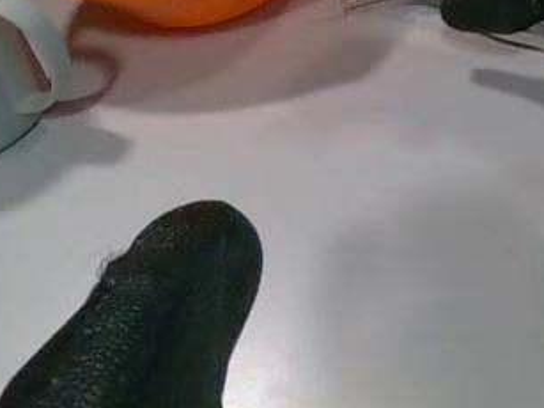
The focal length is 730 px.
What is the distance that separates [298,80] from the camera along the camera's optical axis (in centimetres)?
32.2

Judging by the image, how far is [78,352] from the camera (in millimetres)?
67

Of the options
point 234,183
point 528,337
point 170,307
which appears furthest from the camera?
point 234,183

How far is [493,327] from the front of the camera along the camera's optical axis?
221 mm

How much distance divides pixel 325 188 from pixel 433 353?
0.268 ft

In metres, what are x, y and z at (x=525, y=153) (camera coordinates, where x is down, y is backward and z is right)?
(-0.019, -0.264, 0.097)

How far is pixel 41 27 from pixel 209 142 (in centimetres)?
7.7

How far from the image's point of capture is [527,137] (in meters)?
0.269

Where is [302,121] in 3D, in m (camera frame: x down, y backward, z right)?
(-0.035, -0.304, 0.013)

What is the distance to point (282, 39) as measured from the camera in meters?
0.345

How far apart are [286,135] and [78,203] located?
0.285 ft

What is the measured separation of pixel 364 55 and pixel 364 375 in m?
0.159

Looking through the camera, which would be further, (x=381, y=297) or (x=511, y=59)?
(x=511, y=59)

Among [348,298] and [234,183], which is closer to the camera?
[348,298]

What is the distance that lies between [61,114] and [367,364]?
192 mm

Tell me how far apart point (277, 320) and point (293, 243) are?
0.104 feet

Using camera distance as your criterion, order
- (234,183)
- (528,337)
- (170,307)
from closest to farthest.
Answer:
(170,307) < (528,337) < (234,183)

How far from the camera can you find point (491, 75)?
297 mm

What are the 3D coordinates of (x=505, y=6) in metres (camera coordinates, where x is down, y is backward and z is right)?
(-0.078, -0.272, 0.093)

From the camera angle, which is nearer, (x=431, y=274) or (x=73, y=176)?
(x=431, y=274)

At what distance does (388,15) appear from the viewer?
0.341m

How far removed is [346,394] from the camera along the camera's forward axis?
8.62 inches

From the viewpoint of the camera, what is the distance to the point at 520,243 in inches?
9.39
